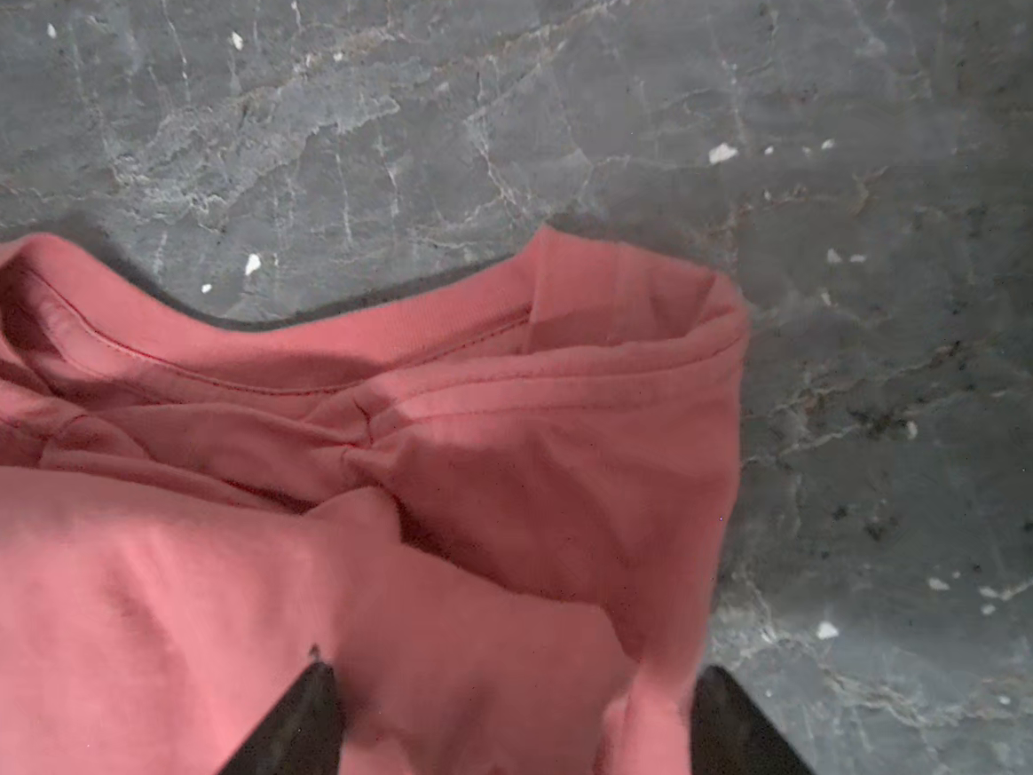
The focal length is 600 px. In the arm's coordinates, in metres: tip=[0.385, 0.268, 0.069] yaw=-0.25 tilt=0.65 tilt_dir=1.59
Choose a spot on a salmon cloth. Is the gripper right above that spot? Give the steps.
Salmon cloth: at (116, 601)
Going straight down, the gripper lands at: (558, 598)
Error right in the image ~ -0.080 m
Error up in the image ~ 0.009 m
Image right, in the arm's axes = (cos(yaw), sin(yaw)) = (cos(-0.25), sin(-0.25)) = (0.969, -0.247)
Image up, in the arm's axes = (-sin(yaw), cos(yaw)) = (0.247, 0.969)
Move = error right * image right + error up * image up = -0.080 * (0.969, -0.247) + 0.009 * (0.247, 0.969) = (-0.075, 0.028) m
Target = tip + move = (0.385, 0.268) + (-0.075, 0.028) = (0.310, 0.296) m
Length of the move = sqrt((-0.075)**2 + 0.028**2) = 0.080 m
Lined up (within 0.02 m)? 0.080 >= 0.02, so no
